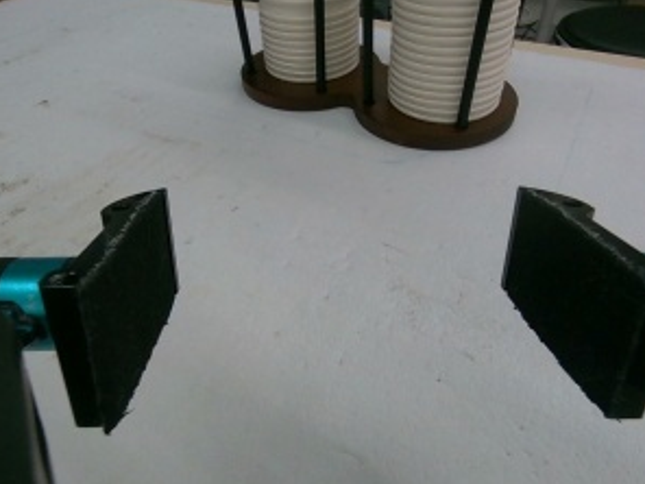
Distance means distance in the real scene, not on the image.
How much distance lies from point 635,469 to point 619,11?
1.167 metres

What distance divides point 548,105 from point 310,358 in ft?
0.818

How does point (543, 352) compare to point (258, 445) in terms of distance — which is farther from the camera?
point (543, 352)

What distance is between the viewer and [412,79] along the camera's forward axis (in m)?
0.288

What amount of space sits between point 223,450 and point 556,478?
4.29 inches

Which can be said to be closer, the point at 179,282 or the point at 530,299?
the point at 530,299

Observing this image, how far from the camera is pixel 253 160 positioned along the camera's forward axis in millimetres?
291

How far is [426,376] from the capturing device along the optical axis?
180 millimetres

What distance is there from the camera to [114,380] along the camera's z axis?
77 millimetres

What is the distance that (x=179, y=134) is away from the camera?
31.7 cm

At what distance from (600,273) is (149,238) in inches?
3.32

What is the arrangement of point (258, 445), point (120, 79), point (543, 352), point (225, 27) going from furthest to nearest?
1. point (225, 27)
2. point (120, 79)
3. point (543, 352)
4. point (258, 445)

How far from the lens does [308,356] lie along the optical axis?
0.188 meters

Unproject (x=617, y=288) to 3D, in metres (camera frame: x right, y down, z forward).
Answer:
(0.049, 0.008, 0.080)

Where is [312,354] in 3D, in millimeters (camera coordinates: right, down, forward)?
(-4, 45, 189)

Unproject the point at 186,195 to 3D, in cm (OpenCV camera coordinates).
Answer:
(-7.8, -2.7, 26.8)

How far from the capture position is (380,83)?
1.096 ft

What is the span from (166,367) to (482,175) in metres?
0.194

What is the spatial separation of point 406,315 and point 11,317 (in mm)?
155

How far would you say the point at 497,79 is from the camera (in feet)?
0.951

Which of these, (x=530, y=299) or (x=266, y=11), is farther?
(x=266, y=11)

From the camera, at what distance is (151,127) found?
0.326m

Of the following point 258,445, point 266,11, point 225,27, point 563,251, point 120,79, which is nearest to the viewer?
point 563,251
